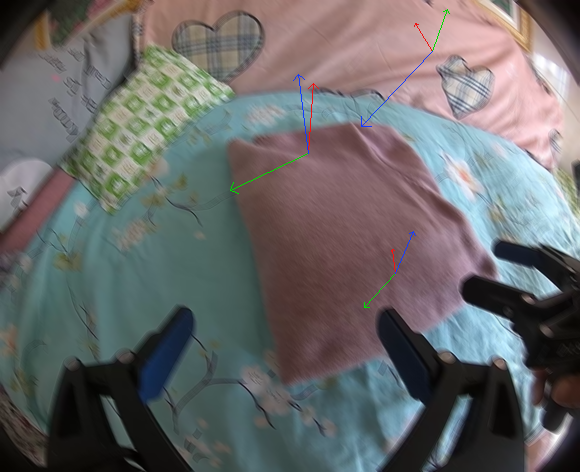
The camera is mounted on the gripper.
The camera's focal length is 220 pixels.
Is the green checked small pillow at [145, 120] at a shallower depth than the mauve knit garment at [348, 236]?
No.

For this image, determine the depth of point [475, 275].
98 mm.

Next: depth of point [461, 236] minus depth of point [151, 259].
-60 mm.

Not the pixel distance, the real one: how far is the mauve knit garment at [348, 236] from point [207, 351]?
158 mm.

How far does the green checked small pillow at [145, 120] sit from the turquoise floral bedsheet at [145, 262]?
283 mm.

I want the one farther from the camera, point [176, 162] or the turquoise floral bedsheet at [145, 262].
Point [176, 162].

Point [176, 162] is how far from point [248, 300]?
274 mm.

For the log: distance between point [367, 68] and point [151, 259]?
521 mm.

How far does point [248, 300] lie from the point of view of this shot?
207 mm.

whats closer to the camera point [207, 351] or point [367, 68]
Point [207, 351].

